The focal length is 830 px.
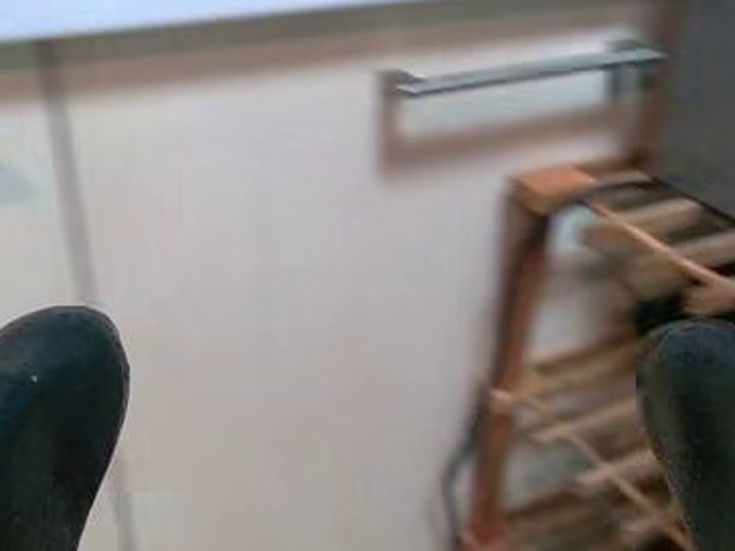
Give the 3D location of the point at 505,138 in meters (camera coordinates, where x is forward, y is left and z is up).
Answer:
(0.536, -0.088, 0.088)

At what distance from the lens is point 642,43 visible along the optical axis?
54.9cm

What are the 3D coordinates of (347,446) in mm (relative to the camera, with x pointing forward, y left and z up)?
(614, 16, -127)

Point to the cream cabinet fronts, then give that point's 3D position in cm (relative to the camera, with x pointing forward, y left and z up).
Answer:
[252, 345], at (51.9, 7.4, -4.5)

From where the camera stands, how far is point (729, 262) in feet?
1.652

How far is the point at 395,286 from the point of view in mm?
554

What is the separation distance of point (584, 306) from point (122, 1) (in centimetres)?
41.4

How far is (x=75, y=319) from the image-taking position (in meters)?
0.092

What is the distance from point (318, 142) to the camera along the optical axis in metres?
0.470

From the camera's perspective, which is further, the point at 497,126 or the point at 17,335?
the point at 497,126

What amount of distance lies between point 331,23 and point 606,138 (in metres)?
0.236

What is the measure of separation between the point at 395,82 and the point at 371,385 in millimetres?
227

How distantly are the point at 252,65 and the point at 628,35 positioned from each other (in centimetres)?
26.1

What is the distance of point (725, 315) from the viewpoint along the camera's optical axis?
0.457 meters

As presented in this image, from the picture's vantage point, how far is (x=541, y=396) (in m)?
0.653

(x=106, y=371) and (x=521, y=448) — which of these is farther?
(x=521, y=448)

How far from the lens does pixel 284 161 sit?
465 mm

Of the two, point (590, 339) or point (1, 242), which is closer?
point (1, 242)
